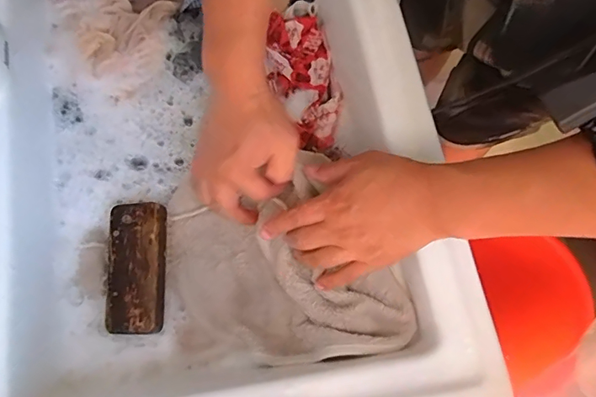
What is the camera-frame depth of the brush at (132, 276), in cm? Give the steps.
Edges: (139, 202), (133, 334)
Physical size across the line of sight ≈ 14.3 cm
Size in pixels = sqrt((139 - 133)^2 + (334 - 202)^2) = 132 px
Focal length ≈ 470 px
Distance from the camera = focal length * physical size / size in pixels = 470 * 14.3 / 132 = 50.9 cm
